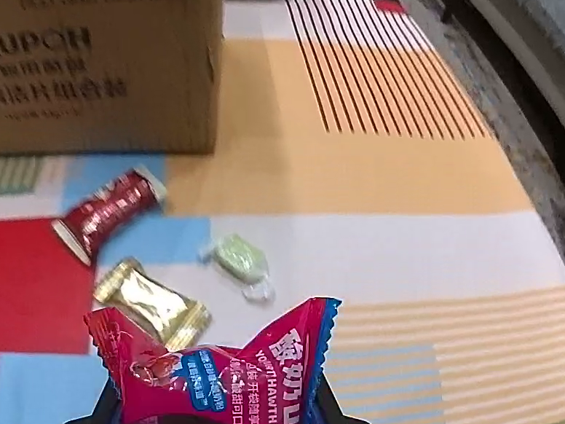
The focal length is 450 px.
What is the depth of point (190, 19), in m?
0.190
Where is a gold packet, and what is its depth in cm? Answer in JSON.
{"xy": [175, 319], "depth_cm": 21.2}
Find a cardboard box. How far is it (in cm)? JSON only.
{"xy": [57, 20], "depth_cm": 18.8}
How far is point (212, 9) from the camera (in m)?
0.188
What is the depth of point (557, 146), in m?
0.858
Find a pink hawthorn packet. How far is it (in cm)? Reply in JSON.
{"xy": [252, 395], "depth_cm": 9.6}
